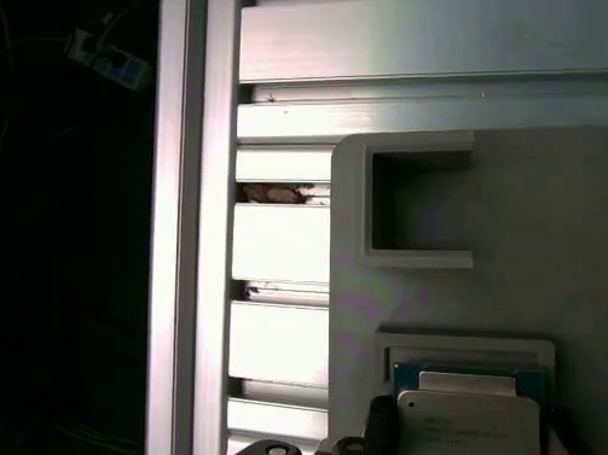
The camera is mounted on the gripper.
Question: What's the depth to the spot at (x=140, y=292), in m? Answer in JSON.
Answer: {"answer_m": 1.051}

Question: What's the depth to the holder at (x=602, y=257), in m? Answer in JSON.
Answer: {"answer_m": 0.156}

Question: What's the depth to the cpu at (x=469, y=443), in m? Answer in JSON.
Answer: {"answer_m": 0.151}

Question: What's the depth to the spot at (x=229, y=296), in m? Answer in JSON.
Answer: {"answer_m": 0.195}

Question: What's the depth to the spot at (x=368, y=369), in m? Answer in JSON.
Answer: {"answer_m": 0.173}

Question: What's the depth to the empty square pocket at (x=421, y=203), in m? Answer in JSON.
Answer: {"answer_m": 0.171}

